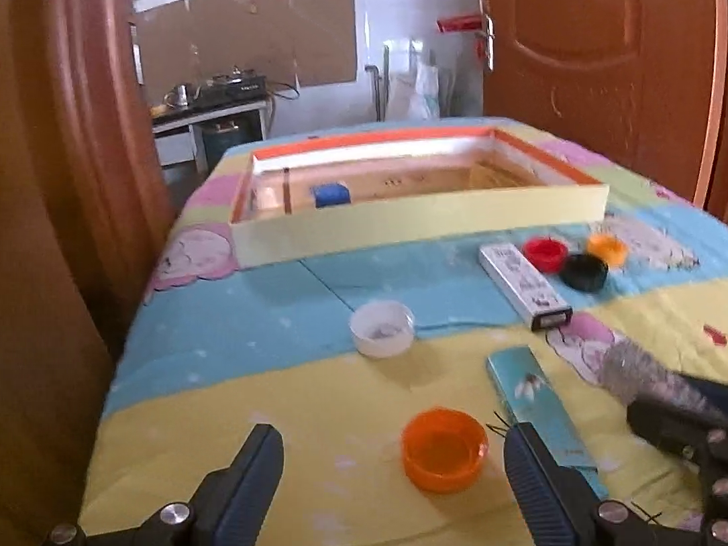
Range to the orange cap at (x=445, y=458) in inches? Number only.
5.5
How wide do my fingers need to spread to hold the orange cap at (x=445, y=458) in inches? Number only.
1.2
